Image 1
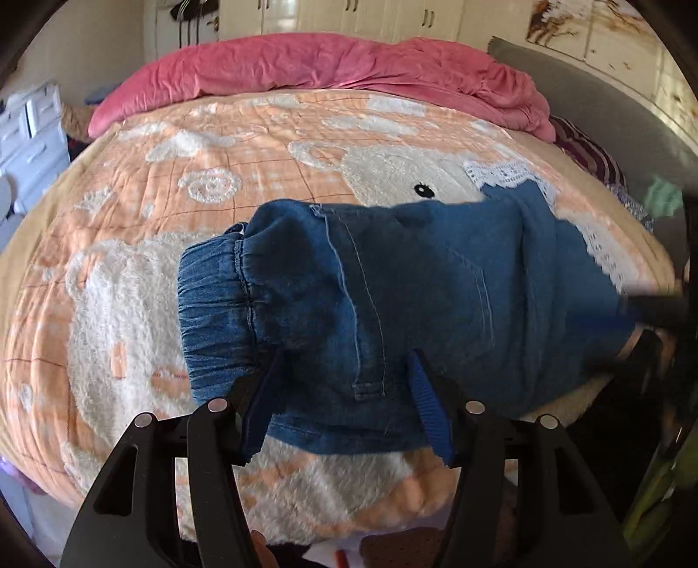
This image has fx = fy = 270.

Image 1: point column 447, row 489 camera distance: 5 inches.
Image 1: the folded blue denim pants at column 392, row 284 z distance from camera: 5 inches.
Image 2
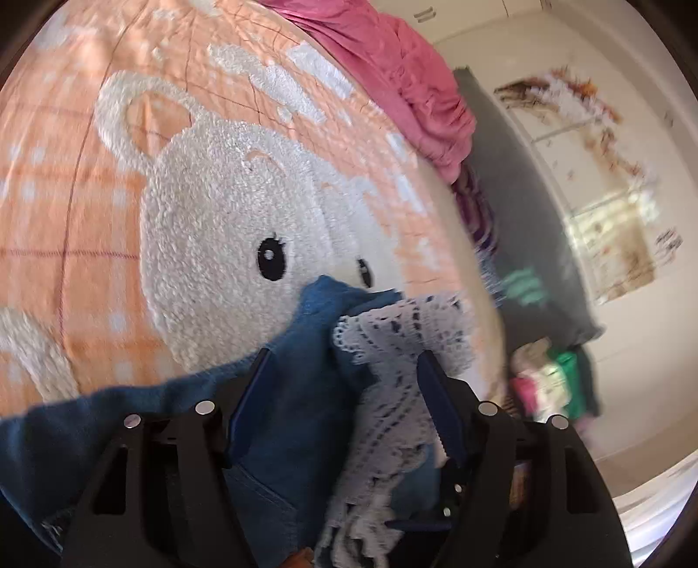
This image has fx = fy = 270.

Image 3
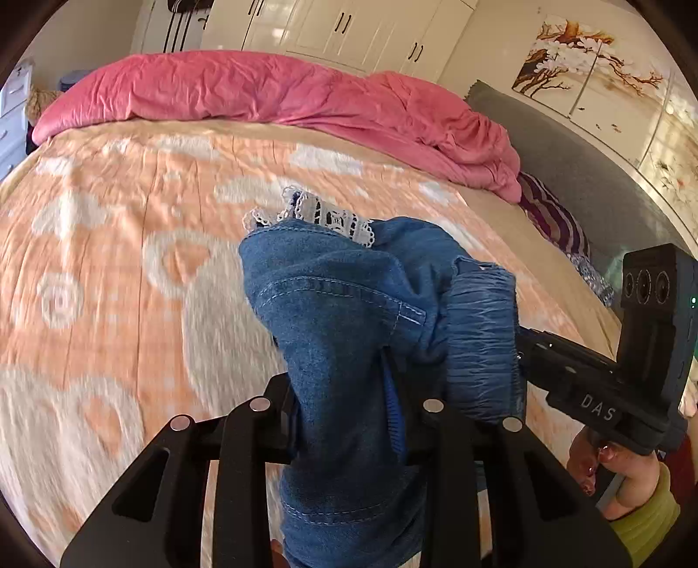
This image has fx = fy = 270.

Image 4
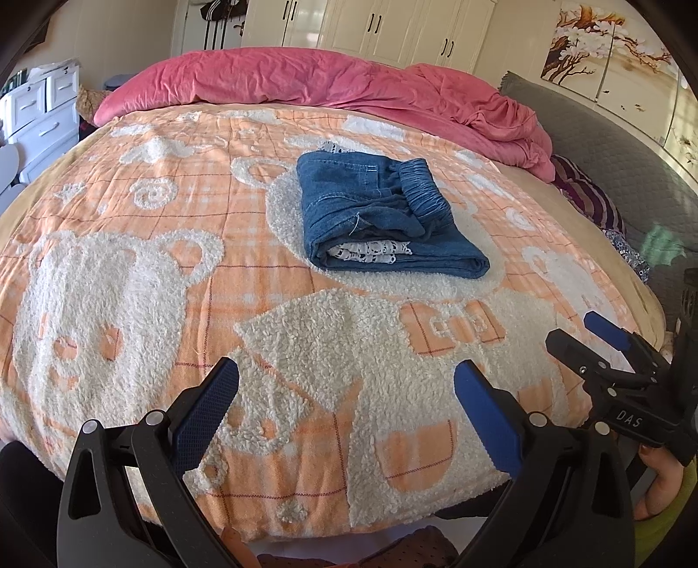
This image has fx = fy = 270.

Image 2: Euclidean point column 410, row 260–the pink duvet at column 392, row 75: 24 inches.
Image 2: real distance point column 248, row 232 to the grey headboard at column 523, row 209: 64 inches.
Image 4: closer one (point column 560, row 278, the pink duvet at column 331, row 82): Point column 560, row 278.
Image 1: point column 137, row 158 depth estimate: 11 inches.
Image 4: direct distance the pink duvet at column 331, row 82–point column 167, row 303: 32 inches.
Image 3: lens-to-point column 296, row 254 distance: 5 inches.
